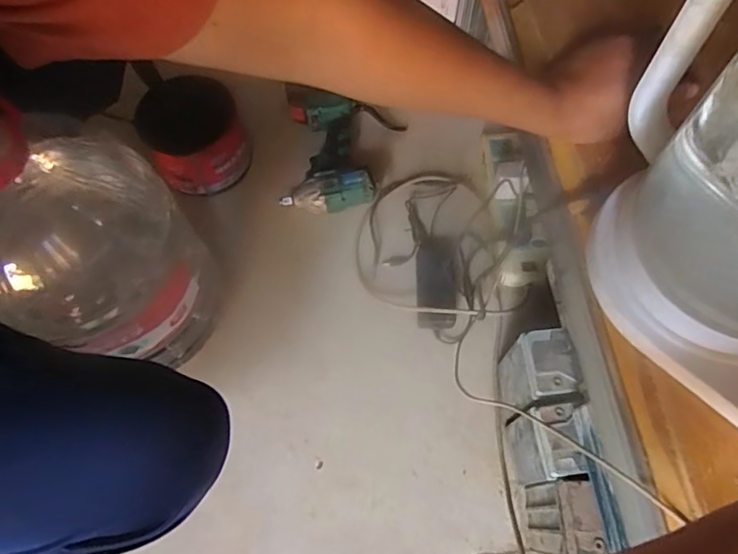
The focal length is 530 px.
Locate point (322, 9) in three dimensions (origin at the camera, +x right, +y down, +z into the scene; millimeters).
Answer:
(-26, -151, 302)

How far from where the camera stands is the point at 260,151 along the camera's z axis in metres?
0.93

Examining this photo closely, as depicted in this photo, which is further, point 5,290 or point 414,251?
point 414,251

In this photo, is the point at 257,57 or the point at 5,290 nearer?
the point at 257,57

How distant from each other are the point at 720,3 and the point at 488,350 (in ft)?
1.82

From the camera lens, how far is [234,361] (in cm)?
77.0

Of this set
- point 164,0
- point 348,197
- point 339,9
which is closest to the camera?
point 164,0

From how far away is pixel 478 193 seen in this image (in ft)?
2.86

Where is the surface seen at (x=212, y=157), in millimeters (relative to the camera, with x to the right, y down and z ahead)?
(-237, -181, 814)

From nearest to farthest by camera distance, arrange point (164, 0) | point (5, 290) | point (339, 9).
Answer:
point (164, 0)
point (339, 9)
point (5, 290)

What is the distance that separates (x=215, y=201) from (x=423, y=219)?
0.34 meters

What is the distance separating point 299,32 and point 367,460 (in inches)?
22.54

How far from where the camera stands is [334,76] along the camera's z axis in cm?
34.4

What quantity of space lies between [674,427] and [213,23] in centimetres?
37.7

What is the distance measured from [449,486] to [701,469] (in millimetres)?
400

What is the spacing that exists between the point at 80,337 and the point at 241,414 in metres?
0.26

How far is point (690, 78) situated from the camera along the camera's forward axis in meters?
0.43

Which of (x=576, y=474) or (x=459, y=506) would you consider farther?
(x=459, y=506)

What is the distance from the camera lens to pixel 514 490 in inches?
27.11

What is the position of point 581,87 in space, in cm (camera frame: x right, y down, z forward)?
(17.2, -15.4, 42.9)

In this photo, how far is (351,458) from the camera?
2.379 ft

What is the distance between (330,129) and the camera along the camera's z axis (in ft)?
2.88

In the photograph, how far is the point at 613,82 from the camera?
0.42 m
